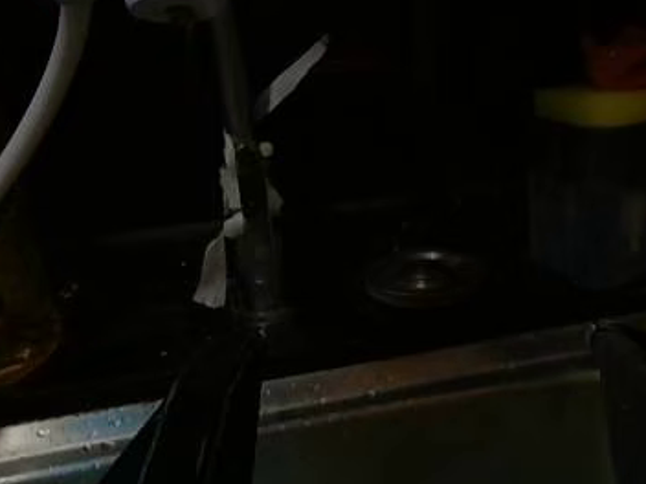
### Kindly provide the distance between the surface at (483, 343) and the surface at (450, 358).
~2.3cm

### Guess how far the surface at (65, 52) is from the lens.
~29.2cm

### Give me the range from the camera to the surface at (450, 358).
~42.7cm

